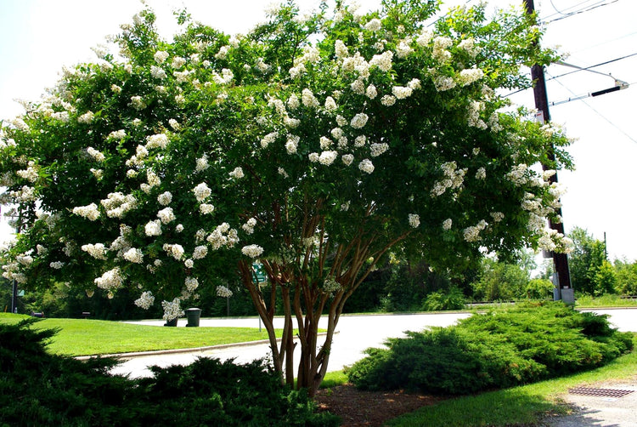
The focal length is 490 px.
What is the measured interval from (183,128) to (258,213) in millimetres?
1413

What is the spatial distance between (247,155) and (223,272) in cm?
130

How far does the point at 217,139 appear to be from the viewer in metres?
5.11

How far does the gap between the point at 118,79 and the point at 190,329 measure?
53.9 ft

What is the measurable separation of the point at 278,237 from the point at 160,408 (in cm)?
228

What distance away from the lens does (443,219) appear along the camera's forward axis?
5160mm

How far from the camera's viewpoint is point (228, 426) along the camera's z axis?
4344 mm

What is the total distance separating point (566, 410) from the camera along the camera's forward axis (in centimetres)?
648

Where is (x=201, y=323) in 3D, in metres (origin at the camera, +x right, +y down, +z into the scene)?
(-6.77, 6.37, 28.67)

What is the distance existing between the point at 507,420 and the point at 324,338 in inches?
423

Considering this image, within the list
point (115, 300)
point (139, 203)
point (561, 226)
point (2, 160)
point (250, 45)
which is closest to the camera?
point (139, 203)

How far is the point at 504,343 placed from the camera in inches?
371

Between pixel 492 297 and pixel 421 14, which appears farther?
pixel 492 297

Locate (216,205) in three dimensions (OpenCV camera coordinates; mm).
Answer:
(-956, -75, 4621)

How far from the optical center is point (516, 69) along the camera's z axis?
6078 millimetres

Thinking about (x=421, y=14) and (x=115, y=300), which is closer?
(x=421, y=14)

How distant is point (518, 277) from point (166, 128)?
127 ft

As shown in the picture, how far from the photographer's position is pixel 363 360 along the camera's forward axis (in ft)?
30.7

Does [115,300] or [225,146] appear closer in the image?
[225,146]

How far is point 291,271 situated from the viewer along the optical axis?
6.48 metres

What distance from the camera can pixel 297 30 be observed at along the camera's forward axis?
22.1 feet

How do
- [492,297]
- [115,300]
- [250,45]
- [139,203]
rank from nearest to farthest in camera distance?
[139,203]
[250,45]
[492,297]
[115,300]

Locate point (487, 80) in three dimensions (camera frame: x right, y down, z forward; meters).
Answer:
(1.84, -1.45, 5.39)
